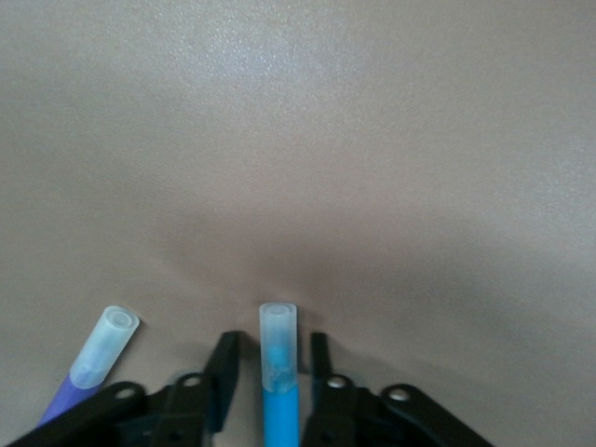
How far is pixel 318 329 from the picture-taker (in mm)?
155

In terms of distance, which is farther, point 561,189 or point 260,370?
point 260,370

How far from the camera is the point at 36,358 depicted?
6.68 inches

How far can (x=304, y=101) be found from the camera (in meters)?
0.139

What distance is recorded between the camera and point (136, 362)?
165 mm

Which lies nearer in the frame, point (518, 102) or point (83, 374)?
point (518, 102)

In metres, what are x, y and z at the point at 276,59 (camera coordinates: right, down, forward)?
(-0.009, -0.064, 0.138)

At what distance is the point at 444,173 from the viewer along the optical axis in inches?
5.48

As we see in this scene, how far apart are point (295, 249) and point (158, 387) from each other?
93 mm

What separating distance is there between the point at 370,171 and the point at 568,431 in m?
0.140

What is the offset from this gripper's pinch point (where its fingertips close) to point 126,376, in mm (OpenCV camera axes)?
(-71, 11, 3)

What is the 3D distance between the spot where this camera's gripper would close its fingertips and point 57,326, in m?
0.103

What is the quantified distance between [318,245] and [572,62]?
0.114 meters

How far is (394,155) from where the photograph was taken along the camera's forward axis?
14.0cm

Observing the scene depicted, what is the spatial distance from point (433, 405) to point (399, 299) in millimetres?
50

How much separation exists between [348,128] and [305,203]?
1.32 inches

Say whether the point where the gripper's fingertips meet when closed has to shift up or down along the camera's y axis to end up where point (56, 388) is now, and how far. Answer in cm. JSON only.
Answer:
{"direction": "down", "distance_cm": 1.9}

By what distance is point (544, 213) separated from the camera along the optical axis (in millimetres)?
139

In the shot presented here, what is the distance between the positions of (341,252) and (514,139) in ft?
0.258

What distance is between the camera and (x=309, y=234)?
14.8 cm

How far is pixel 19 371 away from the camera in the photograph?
0.563 ft

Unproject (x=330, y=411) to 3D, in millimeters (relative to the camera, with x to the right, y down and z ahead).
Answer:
(8, 53, 102)

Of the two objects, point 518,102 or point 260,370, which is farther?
point 260,370

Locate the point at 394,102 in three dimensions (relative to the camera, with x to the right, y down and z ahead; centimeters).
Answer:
(3.6, -4.6, 13.6)

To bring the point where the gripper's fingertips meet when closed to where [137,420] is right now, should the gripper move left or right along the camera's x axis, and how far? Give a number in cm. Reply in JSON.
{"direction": "left", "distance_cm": 3.7}
